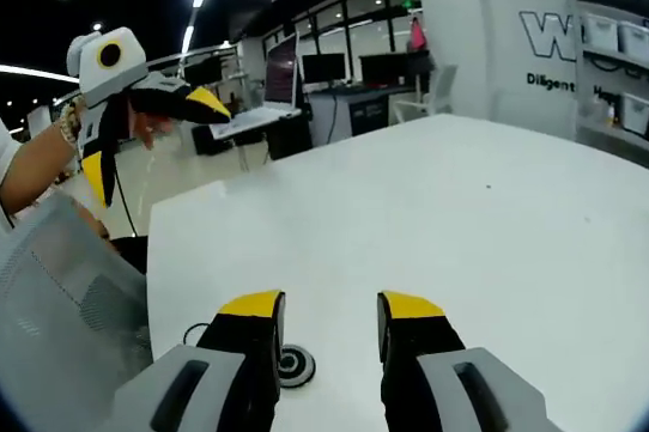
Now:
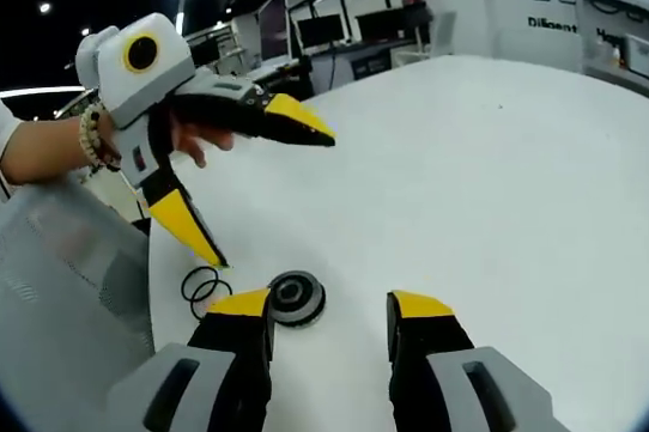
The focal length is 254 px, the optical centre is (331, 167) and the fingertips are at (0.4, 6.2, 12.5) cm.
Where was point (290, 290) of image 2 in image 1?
[288, 361]
